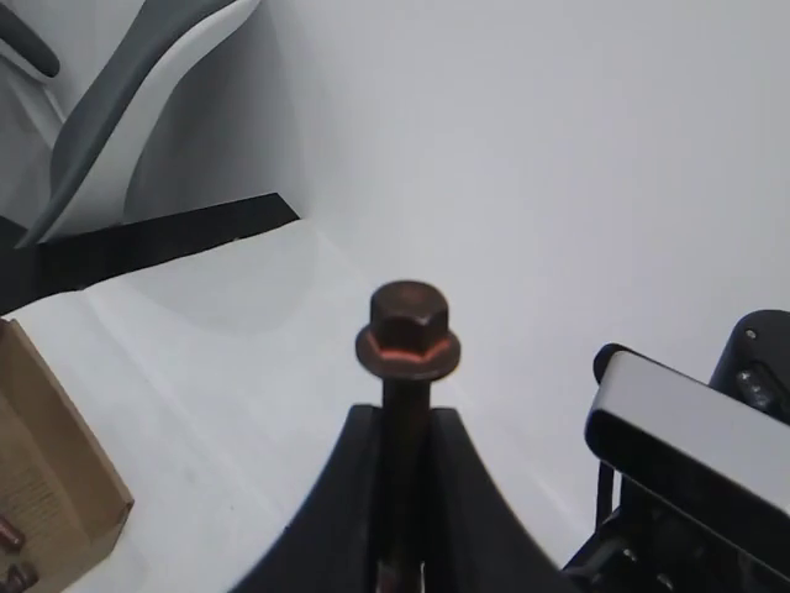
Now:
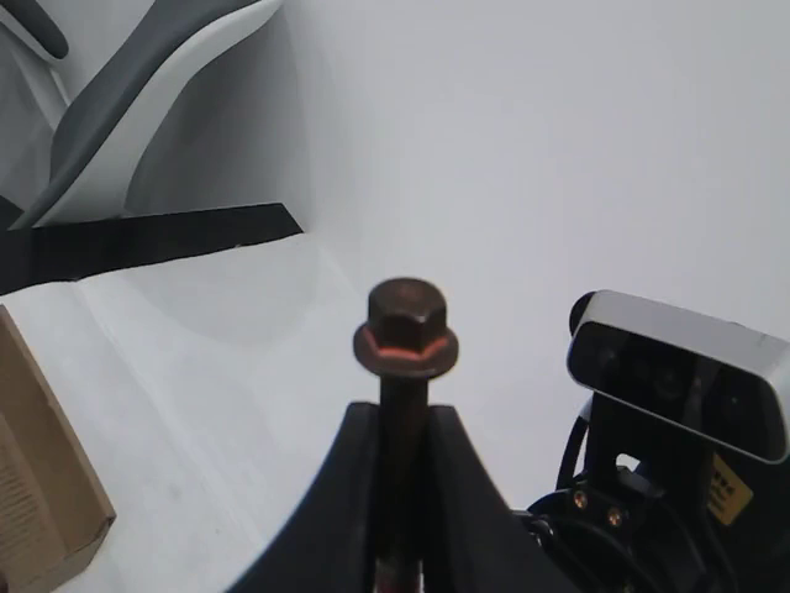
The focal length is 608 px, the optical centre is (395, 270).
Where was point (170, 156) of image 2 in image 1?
[166, 162]
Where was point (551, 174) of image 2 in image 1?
[529, 146]
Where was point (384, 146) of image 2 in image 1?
[368, 133]
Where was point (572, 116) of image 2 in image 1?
[544, 87]
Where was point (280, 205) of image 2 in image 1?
[276, 195]
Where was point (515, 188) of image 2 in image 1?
[496, 162]
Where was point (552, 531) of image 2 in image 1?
moved
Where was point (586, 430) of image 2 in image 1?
moved
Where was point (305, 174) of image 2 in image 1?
[296, 168]
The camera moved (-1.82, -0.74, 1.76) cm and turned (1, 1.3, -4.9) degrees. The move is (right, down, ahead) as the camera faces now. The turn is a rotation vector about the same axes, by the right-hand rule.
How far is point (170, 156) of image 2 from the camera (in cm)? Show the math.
Match in image 1: (166, 162)
Lens distortion: small
Corrected for the turn = (166, 162) rotated by (-1, -1.3, 4.9) degrees = (161, 152)
Parallax in x = 161 - 170 = -9 px, too small to triangulate
Estimated depth ≈ 74.2 cm
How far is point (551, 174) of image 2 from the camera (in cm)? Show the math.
Match in image 1: (529, 146)
Lens distortion: small
Corrected for the turn = (529, 146) rotated by (-1, -1.3, 4.9) degrees = (524, 169)
Parallax in x = 524 - 551 = -27 px
Pixels from centre = 524 - 395 = 129 px
Depth = (focal length × move right - pixels from centre × move ahead) / parallax = (608 × (-1.82) - 129 × 1.76) / (-27) = (-1106.56 - 227.04) / (-27) = -1333.6 / (-27) = 49.4 cm
